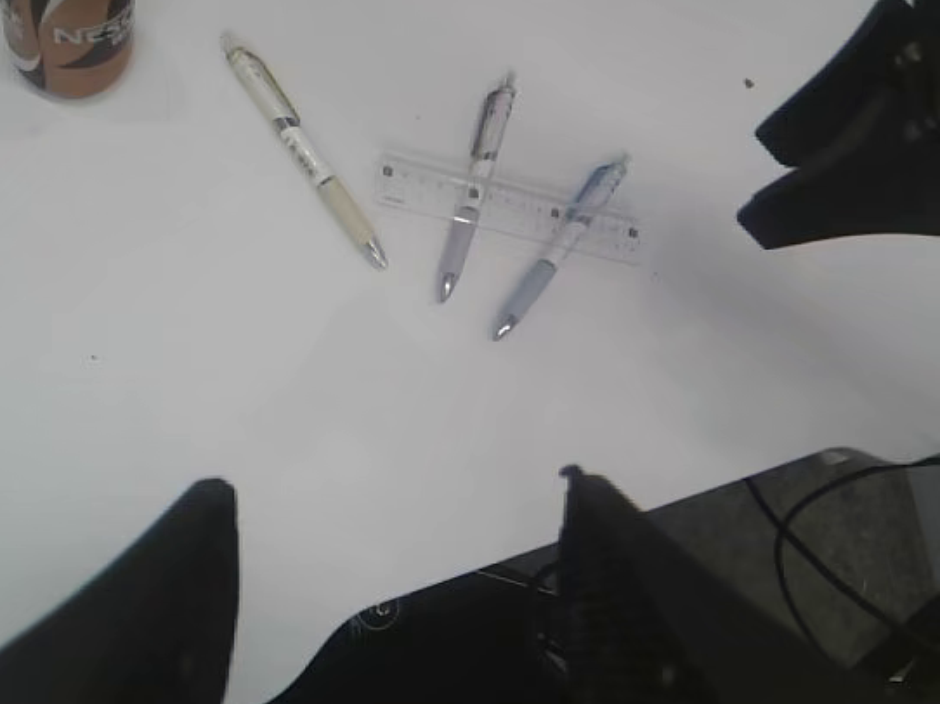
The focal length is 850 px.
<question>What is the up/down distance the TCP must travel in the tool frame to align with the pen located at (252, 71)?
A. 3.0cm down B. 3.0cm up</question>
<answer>B</answer>
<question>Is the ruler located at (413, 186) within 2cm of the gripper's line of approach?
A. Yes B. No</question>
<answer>B</answer>
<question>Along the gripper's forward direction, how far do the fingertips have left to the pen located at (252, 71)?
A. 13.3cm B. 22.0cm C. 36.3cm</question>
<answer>C</answer>
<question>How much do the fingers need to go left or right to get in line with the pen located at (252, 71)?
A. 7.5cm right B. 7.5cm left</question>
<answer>B</answer>
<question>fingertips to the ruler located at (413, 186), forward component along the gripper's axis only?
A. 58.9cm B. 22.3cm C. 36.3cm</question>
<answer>C</answer>
